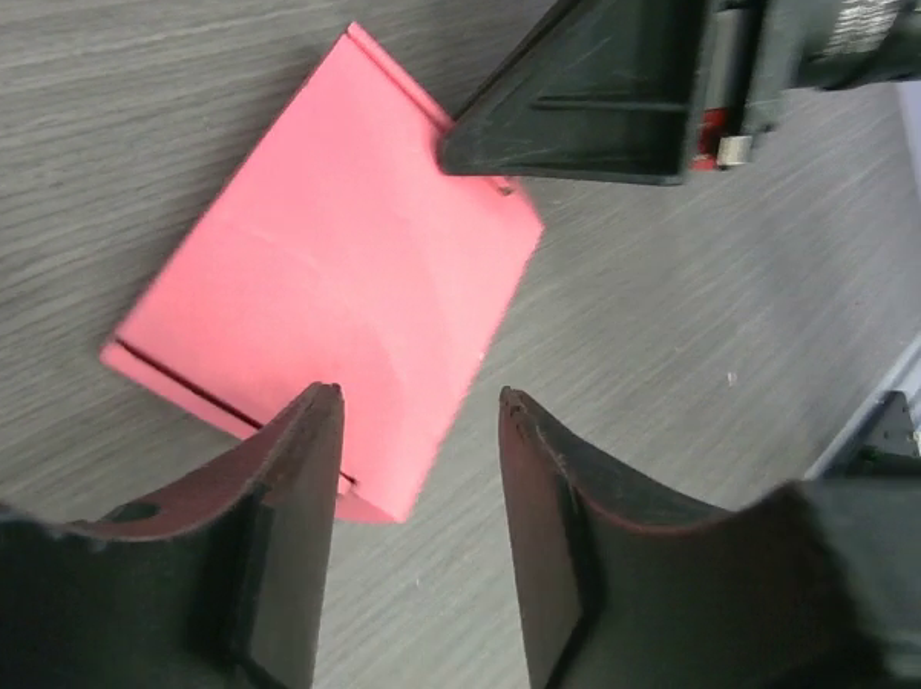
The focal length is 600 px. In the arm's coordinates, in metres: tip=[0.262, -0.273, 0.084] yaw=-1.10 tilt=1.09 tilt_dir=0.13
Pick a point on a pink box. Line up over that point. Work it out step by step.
Pink box: at (360, 268)
Spot straight below the gripper: (346, 397)
Error right in the picture ≈ 0.005 m
Error up in the picture ≈ 0.040 m
Picture right, in the arm's axes = (cos(yaw), sin(yaw)) = (cos(-1.10), sin(-1.10)) = (0.454, -0.891)
Picture up, in the arm's axes = (-sin(yaw), cos(yaw)) = (0.891, 0.454)
Move = error right × picture right + error up × picture up = 0.005 × (0.454, -0.891) + 0.040 × (0.891, 0.454) = (0.038, 0.014) m
New position = tip + move = (0.262, -0.273) + (0.038, 0.014) = (0.300, -0.259) m
Length of the move = √(0.038² + 0.014²) = 0.040 m
Lined up to begin with (within 0.02 m)? 0.040 ≥ 0.02, so no
